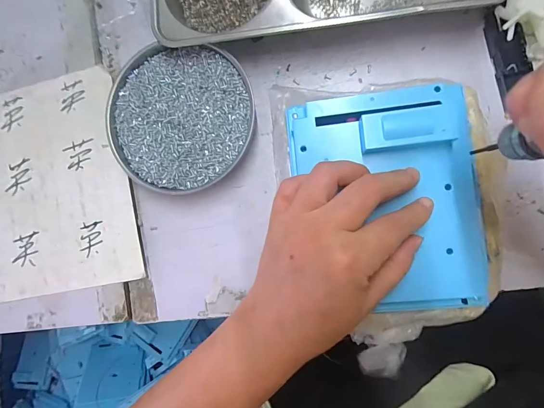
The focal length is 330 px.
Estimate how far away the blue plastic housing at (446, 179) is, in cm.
23.5
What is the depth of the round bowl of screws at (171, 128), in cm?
30.5
